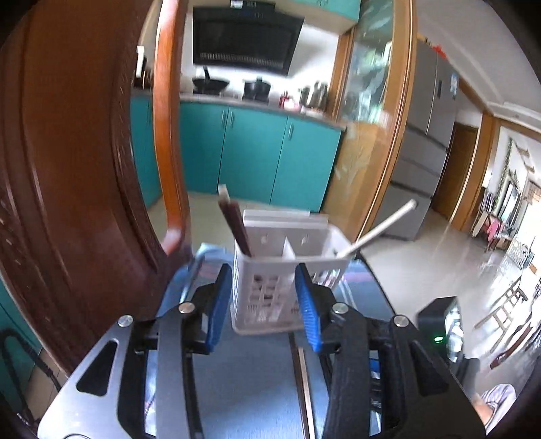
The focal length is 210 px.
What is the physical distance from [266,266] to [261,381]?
0.549 ft

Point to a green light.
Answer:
[438, 340]

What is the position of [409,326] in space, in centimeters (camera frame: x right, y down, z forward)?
(5.8, 4.2, 5.8)

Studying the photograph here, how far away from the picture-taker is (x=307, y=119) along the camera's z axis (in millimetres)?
1370

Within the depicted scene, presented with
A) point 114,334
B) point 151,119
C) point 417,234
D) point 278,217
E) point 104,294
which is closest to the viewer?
point 114,334

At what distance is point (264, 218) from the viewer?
27.0cm

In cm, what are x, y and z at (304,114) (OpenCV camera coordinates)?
(30.4, -76.2, 135.4)

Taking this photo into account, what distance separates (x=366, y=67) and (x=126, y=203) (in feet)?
5.646

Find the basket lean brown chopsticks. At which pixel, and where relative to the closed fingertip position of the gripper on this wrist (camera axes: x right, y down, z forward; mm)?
(236, 226), offset (-21, -29, 39)

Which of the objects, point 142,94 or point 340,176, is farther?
point 340,176

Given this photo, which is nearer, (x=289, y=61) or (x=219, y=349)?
(x=219, y=349)

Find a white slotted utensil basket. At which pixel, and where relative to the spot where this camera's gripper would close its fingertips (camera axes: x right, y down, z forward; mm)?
[271,300], offset (11, 67, 116)

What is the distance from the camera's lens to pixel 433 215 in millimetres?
2867

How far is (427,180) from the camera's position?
56.38 inches

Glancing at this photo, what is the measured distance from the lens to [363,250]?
4.753 feet

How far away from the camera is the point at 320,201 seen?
1708mm

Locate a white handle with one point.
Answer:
(378,229)

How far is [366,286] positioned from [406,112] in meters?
0.991

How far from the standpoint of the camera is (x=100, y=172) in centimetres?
13.4

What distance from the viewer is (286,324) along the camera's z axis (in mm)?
287

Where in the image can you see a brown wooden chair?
(67, 169)

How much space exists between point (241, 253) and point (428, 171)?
6.522ft
